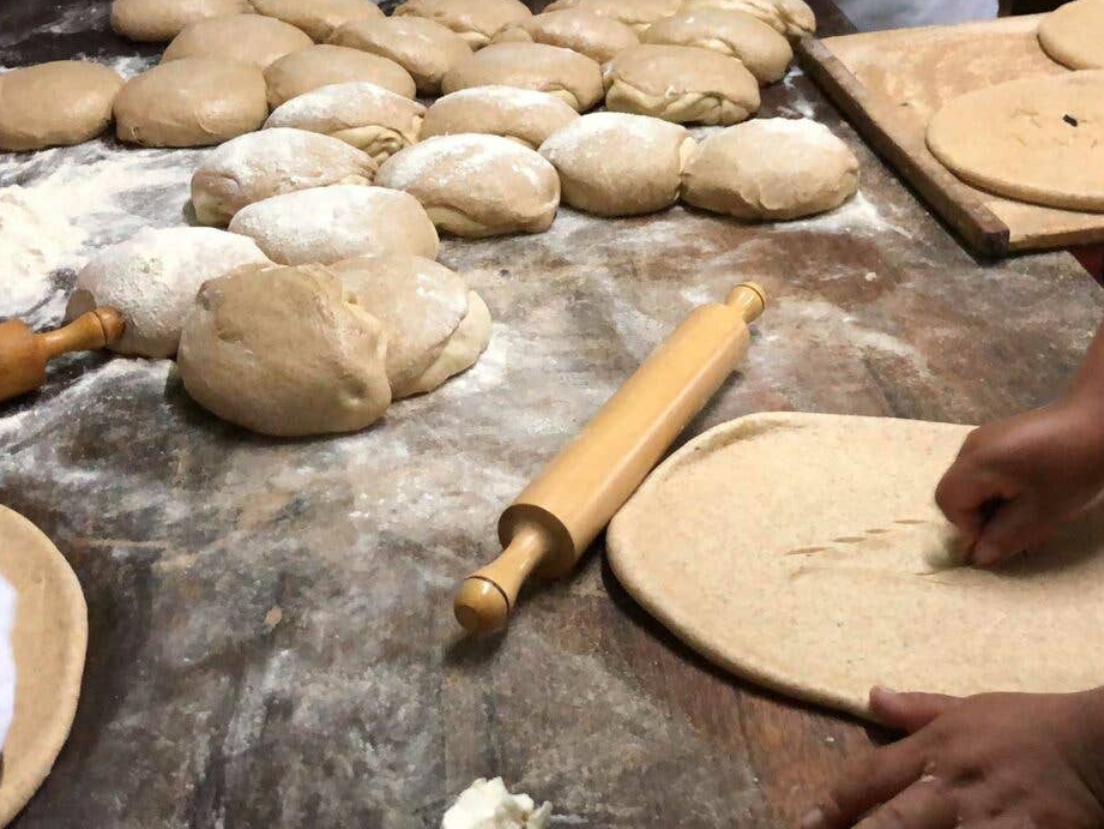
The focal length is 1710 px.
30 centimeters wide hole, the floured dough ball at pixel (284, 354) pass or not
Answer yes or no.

yes

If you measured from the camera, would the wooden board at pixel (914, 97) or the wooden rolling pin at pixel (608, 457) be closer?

the wooden rolling pin

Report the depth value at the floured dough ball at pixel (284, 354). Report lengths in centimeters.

143.5 centimeters

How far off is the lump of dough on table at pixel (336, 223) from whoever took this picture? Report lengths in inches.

63.9 inches

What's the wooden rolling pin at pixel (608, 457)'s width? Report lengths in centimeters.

6.0 centimeters

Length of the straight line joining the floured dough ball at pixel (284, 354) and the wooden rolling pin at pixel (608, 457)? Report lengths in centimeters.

29.6 centimeters

